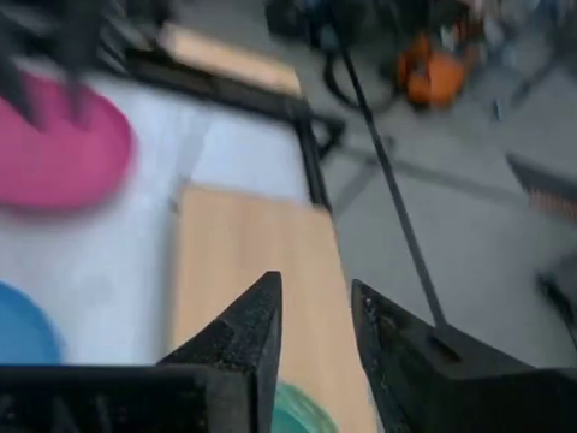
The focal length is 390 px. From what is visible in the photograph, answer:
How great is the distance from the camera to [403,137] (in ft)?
8.073

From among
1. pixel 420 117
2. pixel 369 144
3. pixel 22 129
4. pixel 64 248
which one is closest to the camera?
pixel 64 248

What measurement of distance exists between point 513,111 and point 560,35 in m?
0.682

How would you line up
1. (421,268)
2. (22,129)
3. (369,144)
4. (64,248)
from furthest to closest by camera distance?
(369,144) > (421,268) > (22,129) > (64,248)

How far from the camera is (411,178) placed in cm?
225.1

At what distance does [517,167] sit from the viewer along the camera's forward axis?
294.0 cm

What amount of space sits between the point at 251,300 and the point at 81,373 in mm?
52

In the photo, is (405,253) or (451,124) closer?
(405,253)

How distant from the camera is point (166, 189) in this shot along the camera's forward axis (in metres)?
0.456

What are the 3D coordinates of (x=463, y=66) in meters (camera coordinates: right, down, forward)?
(1.164, -0.998, 2.628)

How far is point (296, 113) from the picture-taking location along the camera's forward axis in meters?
0.628

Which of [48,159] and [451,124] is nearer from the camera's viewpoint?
[48,159]

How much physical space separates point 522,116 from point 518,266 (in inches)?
80.43

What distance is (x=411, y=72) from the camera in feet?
8.536

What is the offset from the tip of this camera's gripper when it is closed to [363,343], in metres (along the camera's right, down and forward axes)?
(0.012, 0.011, -0.016)

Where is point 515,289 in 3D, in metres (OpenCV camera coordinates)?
(1.179, 0.379, 2.056)

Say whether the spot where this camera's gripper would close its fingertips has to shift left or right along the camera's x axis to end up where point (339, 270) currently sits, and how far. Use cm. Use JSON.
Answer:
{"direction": "right", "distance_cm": 5.1}

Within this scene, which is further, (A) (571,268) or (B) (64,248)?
(A) (571,268)

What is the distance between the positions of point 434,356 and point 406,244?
193.4 centimetres

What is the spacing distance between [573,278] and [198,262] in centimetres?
267.6

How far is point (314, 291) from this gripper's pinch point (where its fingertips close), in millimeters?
308

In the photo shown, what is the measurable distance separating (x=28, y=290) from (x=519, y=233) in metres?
2.657

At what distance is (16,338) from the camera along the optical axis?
0.295 m

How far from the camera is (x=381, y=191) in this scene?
6.763ft

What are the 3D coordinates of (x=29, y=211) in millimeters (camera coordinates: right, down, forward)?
(-253, -5, 368)

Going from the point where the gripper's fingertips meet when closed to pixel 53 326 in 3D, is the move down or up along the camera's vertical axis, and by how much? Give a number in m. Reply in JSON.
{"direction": "down", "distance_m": 0.069}

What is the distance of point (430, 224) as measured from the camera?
2.072 meters
